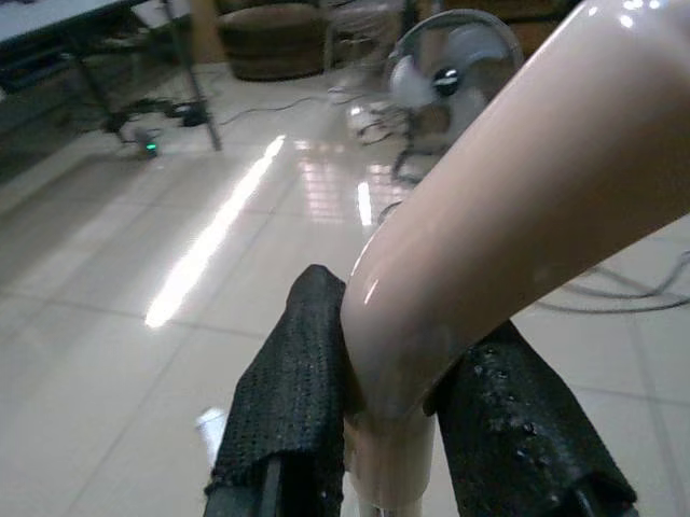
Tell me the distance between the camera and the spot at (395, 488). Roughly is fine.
4 inches.
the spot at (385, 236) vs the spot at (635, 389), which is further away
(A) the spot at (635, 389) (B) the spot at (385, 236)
(A)
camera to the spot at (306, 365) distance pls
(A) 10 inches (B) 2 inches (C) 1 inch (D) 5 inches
(B)
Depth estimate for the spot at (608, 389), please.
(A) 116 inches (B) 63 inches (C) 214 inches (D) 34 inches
(D)
